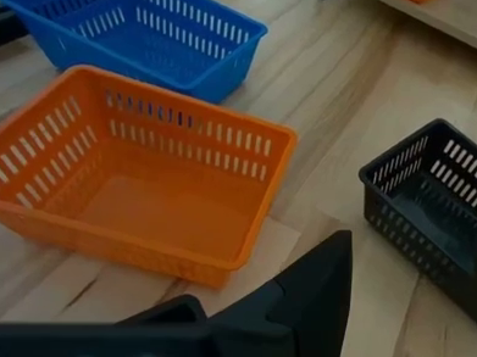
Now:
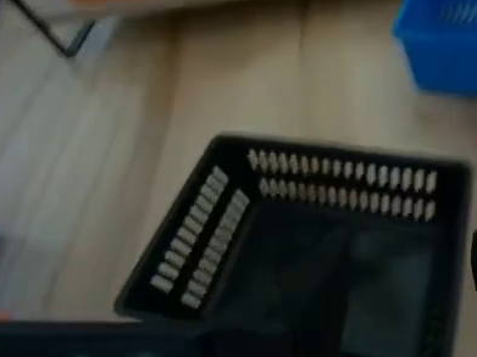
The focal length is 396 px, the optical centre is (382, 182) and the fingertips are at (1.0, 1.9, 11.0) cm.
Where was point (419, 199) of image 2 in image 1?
out of view
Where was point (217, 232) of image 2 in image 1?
[398, 174]
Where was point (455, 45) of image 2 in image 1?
out of view
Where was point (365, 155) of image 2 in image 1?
out of view
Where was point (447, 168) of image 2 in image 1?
out of view
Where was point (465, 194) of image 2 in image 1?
out of view
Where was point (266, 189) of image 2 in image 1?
[434, 168]
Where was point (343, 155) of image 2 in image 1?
out of view
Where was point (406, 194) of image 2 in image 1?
out of view
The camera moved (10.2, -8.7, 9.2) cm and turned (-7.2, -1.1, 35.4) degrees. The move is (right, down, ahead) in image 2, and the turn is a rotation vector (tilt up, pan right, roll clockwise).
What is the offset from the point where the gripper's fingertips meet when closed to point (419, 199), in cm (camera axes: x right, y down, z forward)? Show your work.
Match in image 1: out of view, so can't triangulate
Depth ~ 23.4 cm
Right of the camera = (x - centre x) * depth / focal length = (419 - 382) * 23.4 / 396 = 2.2 cm
Down from the camera = (y - centre y) * depth / focal length = (199 - 182) * 23.4 / 396 = 1.0 cm
From the fingertips = (right, down, depth) - fingertips = (2.2, 1.0, 23.4) - (1.0, 1.9, 11.0) = (1.2, -0.9, 12.4) cm
Between the fingers? no
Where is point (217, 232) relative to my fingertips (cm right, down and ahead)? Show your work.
Match in image 1: (398, 174)
Lens distortion: small
With the camera's turn undone = (398, 174) rotated by (7.2, 1.1, -35.4) degrees = (383, 117)
Shift in x = 383 - 217 = 166 px
Pixels from centre = 383 - 382 = 1 px
Depth = (focal length * move right - pixels from centre * move ahead) / shift = (396 * 10.2 - 1 * 9.2) / 166 = (4039.2 - 9.2) / 166 = 4030 / 166 = 24.3 cm
Right of the camera = (x - centre x) * depth / focal length = (217 - 382) * 24.3 / 396 = -10.1 cm
Down from the camera = (y - centre y) * depth / focal length = (232 - 182) * 24.3 / 396 = 3.1 cm
From the fingertips = (right, down, depth) - fingertips = (-10.1, 3.1, 24.3) - (1.0, 1.9, 11.0) = (-11.1, 1.2, 13.3) cm
Between the fingers? no
